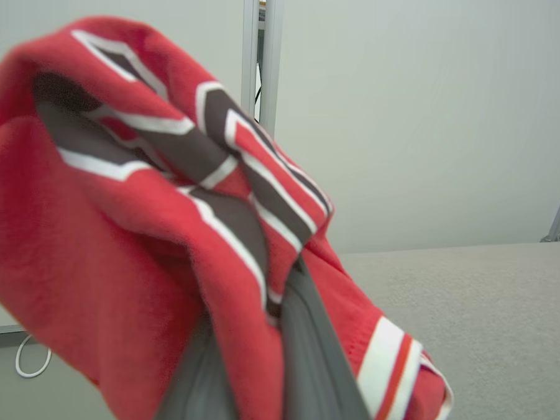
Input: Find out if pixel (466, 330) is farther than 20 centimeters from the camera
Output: yes
